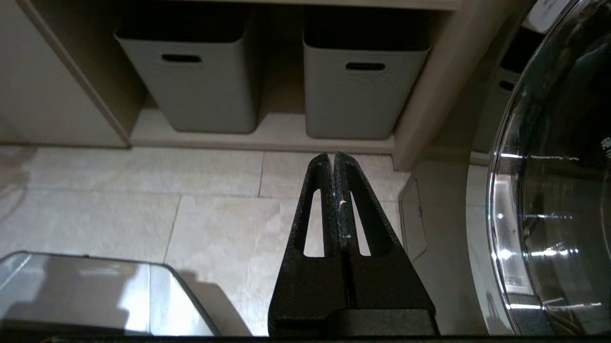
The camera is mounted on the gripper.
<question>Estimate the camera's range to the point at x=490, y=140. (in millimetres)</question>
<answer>Somewhere near 369 millimetres.</answer>
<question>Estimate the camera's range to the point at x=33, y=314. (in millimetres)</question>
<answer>Somewhere near 417 millimetres.</answer>
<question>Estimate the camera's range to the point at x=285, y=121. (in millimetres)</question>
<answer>Somewhere near 862 millimetres.</answer>
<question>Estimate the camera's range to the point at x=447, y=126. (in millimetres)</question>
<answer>Somewhere near 510 millimetres.</answer>
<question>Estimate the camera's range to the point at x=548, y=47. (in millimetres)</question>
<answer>Somewhere near 288 millimetres.</answer>
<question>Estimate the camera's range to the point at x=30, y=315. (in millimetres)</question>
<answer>Somewhere near 417 millimetres.</answer>
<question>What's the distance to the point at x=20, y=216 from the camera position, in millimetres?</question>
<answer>About 741 millimetres from the camera.</answer>
